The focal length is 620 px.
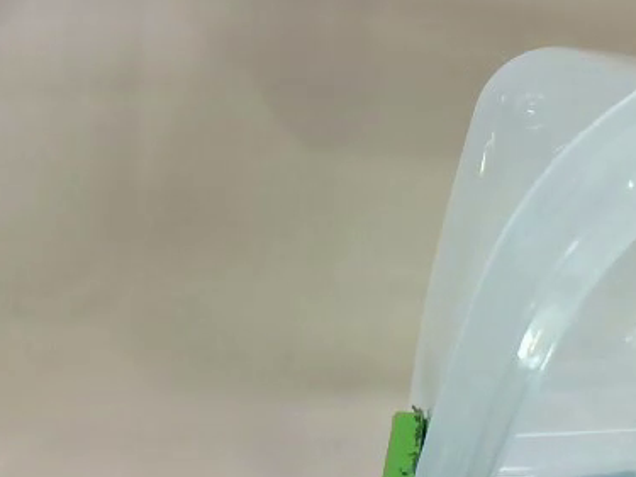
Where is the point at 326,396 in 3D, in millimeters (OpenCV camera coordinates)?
(4, 94, 359)

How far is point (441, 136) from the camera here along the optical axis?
0.994 ft

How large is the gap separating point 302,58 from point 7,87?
143 millimetres

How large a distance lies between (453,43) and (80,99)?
179 mm

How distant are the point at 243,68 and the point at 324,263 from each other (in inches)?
4.32

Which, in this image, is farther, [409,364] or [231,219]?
[409,364]

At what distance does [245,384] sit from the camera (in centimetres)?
34.9

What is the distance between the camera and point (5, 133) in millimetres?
276

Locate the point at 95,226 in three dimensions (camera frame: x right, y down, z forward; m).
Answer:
(-0.113, -0.008, 0.300)

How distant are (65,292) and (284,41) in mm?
172

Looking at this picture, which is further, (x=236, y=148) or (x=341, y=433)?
(x=341, y=433)

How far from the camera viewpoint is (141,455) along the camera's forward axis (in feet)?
1.188

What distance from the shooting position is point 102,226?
301 mm

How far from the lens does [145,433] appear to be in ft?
1.165

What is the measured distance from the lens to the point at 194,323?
329 millimetres

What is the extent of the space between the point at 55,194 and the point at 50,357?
0.321 feet

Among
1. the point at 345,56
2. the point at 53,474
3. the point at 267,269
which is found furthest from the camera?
the point at 53,474

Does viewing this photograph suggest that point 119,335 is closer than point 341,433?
Yes

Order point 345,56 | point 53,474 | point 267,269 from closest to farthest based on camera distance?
point 345,56, point 267,269, point 53,474

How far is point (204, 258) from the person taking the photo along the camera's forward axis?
31.5 centimetres

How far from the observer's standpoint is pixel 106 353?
0.330 meters

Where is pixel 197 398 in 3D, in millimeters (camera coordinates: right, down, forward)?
(-72, 92, 349)

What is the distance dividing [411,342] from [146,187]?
17.2 cm
